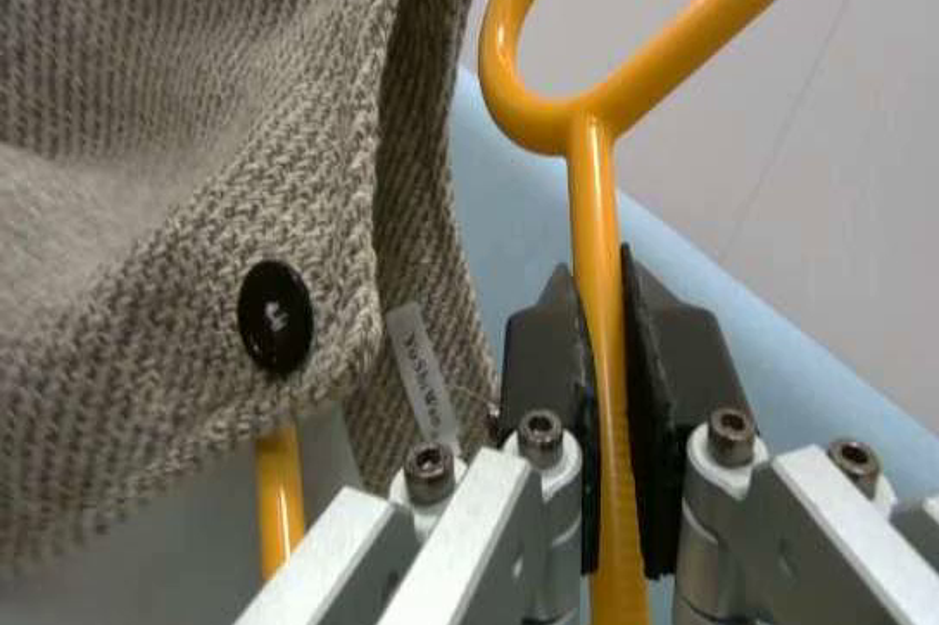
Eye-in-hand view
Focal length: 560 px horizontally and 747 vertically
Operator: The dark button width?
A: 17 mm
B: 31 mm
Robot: A
